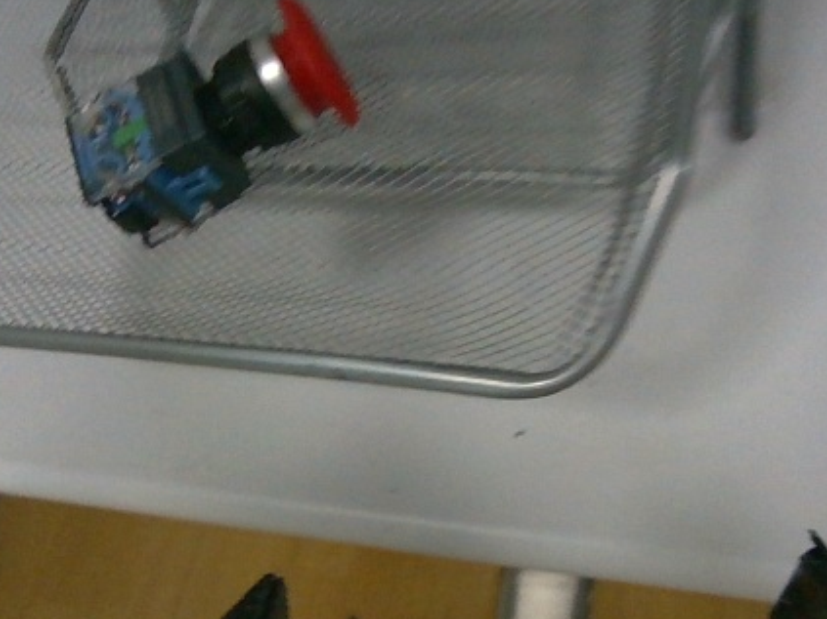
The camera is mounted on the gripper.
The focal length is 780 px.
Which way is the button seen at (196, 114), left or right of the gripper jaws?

left

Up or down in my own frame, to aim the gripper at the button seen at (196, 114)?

up

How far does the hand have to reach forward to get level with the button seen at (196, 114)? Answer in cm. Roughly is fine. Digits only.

15

